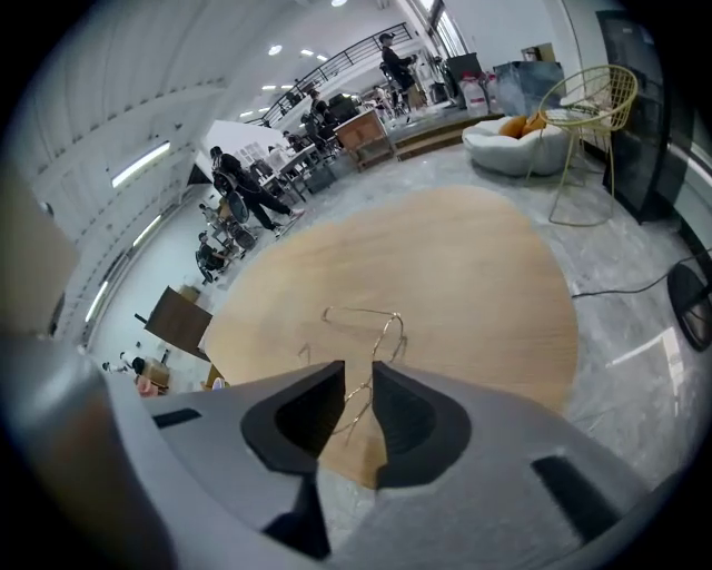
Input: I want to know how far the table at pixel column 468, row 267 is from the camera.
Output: 192 mm
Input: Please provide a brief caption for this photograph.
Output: Gripper above a wooden tabletop
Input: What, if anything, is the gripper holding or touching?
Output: Possibly a thin, gold-coloured wire-like object
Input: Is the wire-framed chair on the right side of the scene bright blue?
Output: No, the chair is yellow or gold in colour.
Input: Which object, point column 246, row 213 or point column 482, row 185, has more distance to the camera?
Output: point column 246, row 213
